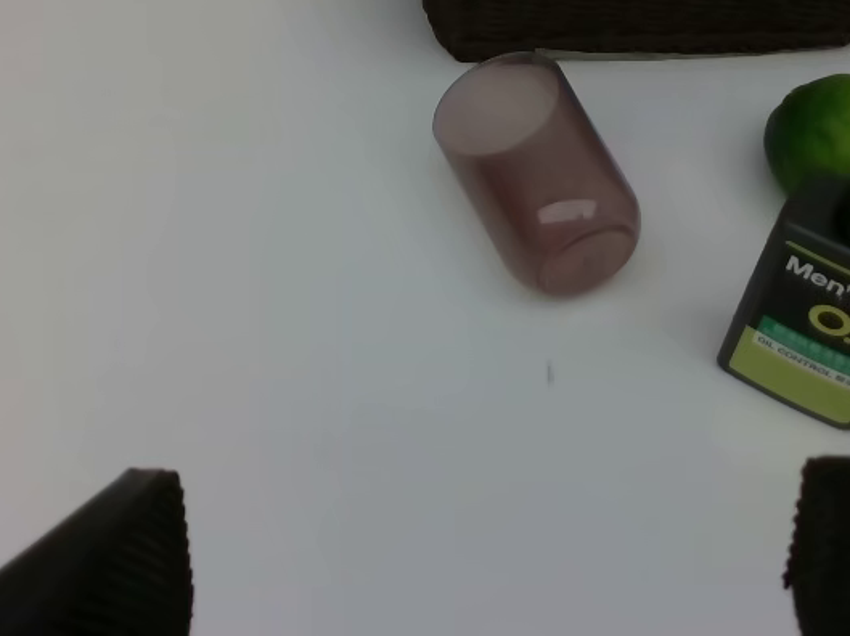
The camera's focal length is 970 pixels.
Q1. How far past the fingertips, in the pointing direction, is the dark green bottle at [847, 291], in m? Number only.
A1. 0.204

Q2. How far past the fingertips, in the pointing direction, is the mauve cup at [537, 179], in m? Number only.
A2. 0.286

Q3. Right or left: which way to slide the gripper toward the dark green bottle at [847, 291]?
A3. right

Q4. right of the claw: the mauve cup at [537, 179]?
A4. Yes.

